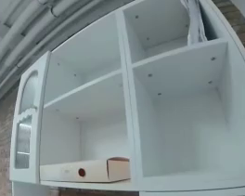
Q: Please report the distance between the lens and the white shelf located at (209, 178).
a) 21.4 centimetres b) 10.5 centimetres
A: a) 21.4 centimetres
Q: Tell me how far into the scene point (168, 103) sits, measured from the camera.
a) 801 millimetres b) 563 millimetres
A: b) 563 millimetres
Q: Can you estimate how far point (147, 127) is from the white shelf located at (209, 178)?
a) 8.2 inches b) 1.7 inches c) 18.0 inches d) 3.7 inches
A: a) 8.2 inches
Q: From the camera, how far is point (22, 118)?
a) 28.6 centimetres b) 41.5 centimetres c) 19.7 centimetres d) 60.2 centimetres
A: d) 60.2 centimetres
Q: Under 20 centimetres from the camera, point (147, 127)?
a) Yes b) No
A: b) No
